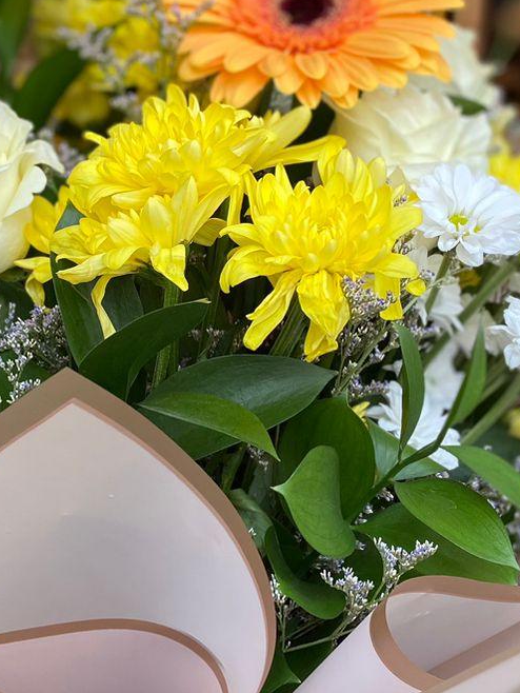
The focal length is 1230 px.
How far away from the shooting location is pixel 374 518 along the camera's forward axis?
44 cm

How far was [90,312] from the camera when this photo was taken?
40 centimetres

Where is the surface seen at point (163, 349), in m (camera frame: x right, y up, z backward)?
(-0.03, 0.00, -0.40)

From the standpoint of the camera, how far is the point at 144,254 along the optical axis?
37 centimetres

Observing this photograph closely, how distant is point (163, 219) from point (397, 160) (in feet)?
0.39

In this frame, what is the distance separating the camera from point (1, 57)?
528 millimetres

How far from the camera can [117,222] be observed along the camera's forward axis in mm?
358

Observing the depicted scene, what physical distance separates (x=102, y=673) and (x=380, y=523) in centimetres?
11

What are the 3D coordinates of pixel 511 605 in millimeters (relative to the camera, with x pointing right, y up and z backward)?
(81, -83, -423)

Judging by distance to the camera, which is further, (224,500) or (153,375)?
(153,375)

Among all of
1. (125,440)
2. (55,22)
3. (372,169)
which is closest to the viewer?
(125,440)

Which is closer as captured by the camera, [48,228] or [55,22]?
[48,228]

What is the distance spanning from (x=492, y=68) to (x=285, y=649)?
26 centimetres

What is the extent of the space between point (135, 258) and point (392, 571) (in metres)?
0.14

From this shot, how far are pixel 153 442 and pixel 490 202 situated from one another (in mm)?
138

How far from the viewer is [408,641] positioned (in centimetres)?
42

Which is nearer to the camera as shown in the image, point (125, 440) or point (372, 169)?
point (125, 440)

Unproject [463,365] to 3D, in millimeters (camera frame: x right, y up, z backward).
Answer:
(81, -7, -506)

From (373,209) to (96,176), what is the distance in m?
0.09

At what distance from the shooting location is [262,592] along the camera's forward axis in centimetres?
37

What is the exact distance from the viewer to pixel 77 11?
51cm

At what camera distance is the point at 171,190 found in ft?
1.21

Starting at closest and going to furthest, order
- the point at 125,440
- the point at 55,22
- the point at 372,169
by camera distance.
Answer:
the point at 125,440, the point at 372,169, the point at 55,22
